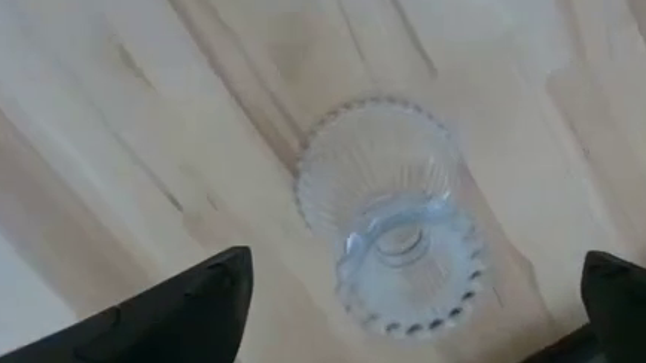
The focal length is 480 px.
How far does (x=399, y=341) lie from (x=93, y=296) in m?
0.128

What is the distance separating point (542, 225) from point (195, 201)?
141 mm

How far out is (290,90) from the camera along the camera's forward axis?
184 millimetres

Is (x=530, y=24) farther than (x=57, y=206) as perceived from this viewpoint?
No

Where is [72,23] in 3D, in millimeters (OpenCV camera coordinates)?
(-88, -56, 181)

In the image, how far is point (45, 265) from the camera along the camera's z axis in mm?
202

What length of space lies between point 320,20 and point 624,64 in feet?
0.391

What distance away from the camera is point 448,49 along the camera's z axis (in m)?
0.178

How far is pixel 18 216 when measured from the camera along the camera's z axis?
0.198 meters

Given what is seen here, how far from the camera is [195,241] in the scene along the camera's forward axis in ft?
0.650

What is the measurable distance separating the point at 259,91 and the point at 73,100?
0.223 feet

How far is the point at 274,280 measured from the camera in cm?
20.1

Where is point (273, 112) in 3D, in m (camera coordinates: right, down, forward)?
(-0.018, -0.026, 0.186)

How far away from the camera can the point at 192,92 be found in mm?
185

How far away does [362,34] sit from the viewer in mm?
179

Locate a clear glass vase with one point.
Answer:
(389,238)

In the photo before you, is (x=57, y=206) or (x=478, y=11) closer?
(x=478, y=11)
